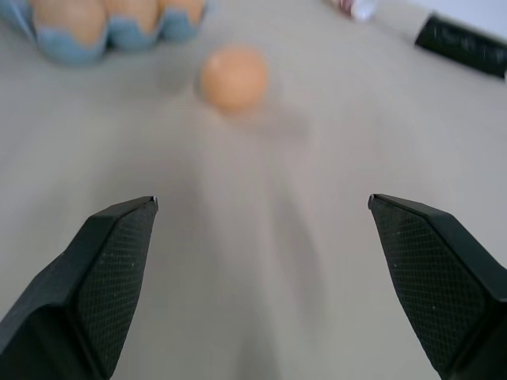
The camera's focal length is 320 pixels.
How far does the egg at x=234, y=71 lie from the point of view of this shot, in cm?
The depth of the egg at x=234, y=71 is 20 cm.
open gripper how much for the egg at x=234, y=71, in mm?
In reality, the egg at x=234, y=71 is 44 mm wide.
